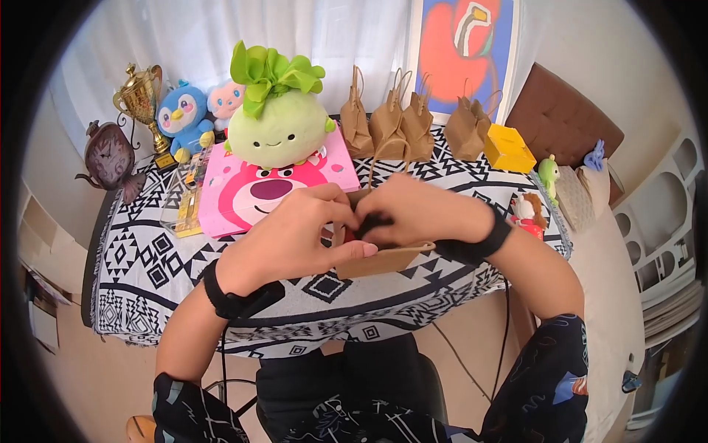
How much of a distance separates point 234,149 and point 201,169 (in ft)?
0.60

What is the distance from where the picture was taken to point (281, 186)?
0.39m

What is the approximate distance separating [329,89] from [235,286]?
0.56 meters

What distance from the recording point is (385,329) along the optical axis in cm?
50.1

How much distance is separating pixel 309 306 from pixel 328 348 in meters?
0.31

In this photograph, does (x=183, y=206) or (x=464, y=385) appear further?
(x=464, y=385)

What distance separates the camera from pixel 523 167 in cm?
61.6

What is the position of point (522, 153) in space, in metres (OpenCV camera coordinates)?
(0.535, -0.256, 0.609)

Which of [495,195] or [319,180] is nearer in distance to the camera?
[319,180]

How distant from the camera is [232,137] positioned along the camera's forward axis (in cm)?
31.0

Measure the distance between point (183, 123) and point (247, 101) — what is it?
0.34 metres

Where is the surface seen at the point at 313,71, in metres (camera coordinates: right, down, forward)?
(-0.078, -0.237, 0.278)

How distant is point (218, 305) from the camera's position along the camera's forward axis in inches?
7.12

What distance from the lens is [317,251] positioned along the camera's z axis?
0.743 ft

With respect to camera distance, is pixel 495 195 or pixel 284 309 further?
pixel 495 195

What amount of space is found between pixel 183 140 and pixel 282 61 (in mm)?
397

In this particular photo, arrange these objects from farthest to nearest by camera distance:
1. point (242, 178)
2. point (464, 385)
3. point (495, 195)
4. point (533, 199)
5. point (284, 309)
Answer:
point (464, 385)
point (495, 195)
point (533, 199)
point (242, 178)
point (284, 309)

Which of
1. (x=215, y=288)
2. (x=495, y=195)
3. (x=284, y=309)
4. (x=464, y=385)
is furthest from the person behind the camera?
(x=464, y=385)

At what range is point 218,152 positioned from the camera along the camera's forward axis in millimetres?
423

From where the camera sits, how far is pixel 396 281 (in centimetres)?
40.0

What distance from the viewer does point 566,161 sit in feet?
3.02

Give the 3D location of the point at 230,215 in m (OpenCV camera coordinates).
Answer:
(-0.238, -0.024, 0.351)

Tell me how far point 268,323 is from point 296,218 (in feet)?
0.78
